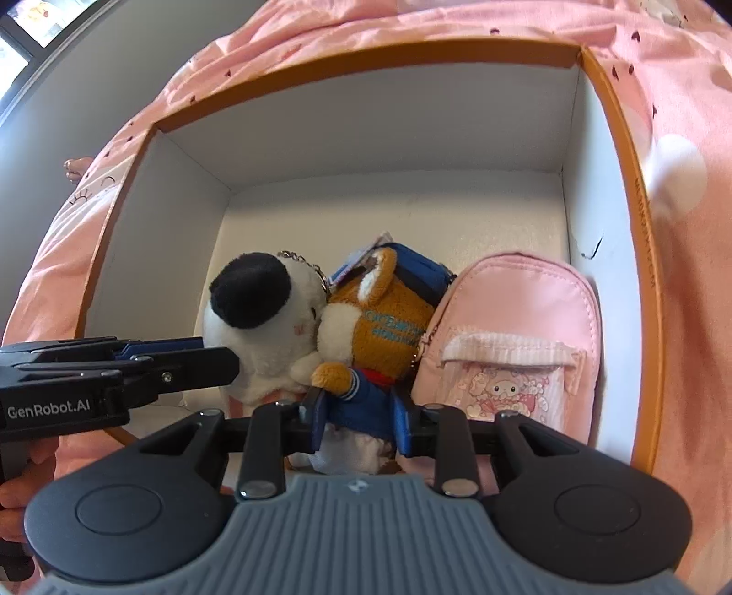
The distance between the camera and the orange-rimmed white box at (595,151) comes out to 12.6 cm.
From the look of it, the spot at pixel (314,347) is 17.1 cm from the camera.
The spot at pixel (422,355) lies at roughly 16.0 cm from the camera.
